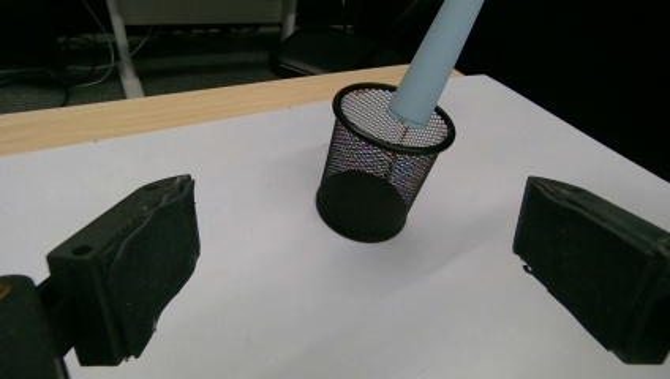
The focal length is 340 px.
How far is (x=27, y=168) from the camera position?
27.2 cm

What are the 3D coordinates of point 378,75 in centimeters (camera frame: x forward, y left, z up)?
(56.8, -7.5, 19.0)

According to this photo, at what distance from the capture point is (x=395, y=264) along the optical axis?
273 millimetres

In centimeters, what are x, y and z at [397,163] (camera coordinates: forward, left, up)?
(22.6, -4.2, 1.7)

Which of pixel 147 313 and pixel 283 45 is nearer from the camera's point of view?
pixel 147 313

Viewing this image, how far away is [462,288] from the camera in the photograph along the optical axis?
26.8cm

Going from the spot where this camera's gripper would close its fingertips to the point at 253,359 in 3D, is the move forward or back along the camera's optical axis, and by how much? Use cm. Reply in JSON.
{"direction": "forward", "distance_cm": 9.0}

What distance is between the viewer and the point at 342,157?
0.810 feet

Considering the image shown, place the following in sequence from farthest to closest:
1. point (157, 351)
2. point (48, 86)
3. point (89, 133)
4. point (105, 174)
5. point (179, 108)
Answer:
point (48, 86)
point (179, 108)
point (89, 133)
point (105, 174)
point (157, 351)

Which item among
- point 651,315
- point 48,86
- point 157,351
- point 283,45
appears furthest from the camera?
point 48,86

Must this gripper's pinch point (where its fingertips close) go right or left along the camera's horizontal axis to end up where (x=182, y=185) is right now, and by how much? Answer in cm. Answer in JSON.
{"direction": "left", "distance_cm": 4.9}

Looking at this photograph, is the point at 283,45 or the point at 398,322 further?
the point at 283,45

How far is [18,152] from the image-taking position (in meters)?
0.309

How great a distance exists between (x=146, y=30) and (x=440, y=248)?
6.556 ft

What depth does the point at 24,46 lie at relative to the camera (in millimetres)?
1252

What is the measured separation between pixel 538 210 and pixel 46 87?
71.22 inches

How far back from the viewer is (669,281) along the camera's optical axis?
5.8cm

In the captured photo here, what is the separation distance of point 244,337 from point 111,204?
0.491ft

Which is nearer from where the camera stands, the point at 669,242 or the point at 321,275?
the point at 669,242

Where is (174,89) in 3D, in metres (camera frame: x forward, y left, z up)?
(1.526, 0.711, 0.447)

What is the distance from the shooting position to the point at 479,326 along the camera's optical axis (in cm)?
24.7

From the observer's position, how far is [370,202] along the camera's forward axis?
0.256 meters

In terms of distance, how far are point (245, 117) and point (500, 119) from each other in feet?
1.168

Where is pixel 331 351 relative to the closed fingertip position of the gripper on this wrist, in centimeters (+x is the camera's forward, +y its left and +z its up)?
(10.2, 1.2, -9.6)

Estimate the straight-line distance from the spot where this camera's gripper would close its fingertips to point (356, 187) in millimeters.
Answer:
139

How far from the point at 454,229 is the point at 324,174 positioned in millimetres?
131

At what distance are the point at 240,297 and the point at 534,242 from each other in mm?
192
